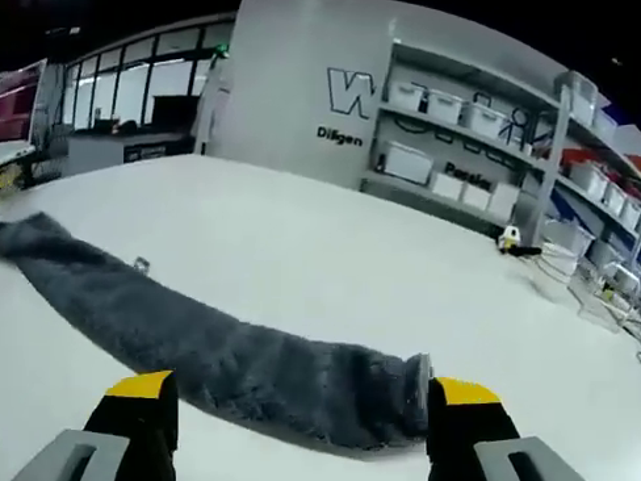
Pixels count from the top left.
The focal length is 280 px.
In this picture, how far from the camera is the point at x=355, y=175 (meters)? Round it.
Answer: Around 2.67 meters.
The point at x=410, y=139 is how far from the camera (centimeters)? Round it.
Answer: Its depth is about 242 centimeters.
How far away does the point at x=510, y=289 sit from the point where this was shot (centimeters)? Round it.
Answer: 54 centimeters, roughly.
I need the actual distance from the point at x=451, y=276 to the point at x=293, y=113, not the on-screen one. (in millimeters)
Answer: approx 2504 millimeters
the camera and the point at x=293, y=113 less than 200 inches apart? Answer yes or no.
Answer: yes
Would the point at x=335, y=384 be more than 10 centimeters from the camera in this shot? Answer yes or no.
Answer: yes
